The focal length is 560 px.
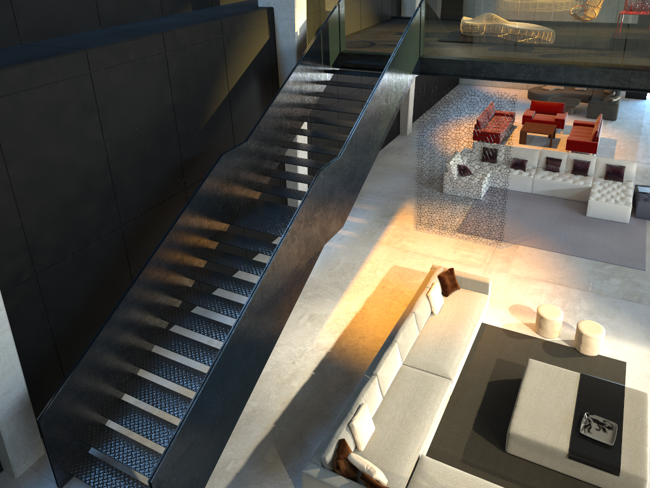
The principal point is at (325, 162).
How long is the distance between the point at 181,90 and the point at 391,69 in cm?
354

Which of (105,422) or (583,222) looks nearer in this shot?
(105,422)

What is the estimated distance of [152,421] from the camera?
23.2 feet

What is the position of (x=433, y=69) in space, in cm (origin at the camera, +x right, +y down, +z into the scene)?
(213, -181, 1088)

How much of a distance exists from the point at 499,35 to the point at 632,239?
842 cm

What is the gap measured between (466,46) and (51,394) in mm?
15305

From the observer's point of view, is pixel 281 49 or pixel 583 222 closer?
pixel 281 49

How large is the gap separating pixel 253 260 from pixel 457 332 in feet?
10.8

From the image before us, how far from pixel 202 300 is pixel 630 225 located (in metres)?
9.32

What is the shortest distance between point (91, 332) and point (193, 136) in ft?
11.0

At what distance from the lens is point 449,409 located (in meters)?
7.66

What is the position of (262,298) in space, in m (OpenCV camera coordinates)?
(-0.78, 1.69, 6.96)

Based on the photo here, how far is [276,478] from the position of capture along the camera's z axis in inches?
267

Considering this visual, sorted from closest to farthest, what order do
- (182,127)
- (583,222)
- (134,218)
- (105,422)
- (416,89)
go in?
(105,422)
(134,218)
(182,127)
(583,222)
(416,89)

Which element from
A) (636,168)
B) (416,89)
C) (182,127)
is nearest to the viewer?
(182,127)

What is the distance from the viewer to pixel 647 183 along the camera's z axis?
14046 mm

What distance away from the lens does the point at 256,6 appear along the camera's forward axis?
36.3 feet

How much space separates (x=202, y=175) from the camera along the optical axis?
9641 mm

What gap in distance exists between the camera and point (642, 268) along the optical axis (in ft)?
34.7

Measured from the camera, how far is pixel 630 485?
20.6ft

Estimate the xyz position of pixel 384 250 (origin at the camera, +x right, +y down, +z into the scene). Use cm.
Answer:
(125, 183, 1156)

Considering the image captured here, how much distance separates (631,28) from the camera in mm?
14679

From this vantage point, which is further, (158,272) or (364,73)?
(364,73)
